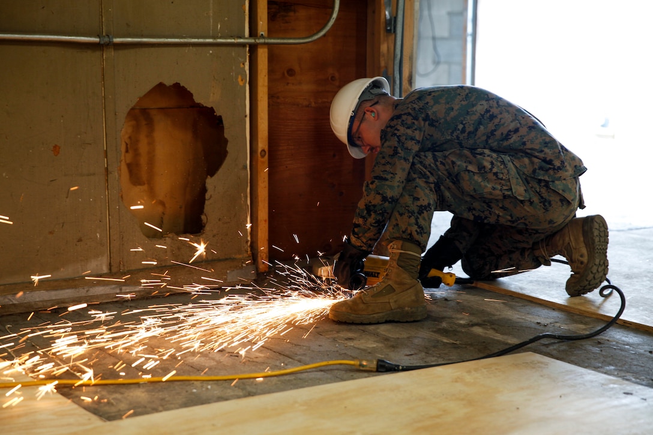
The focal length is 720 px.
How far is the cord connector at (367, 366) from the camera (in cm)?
234.8
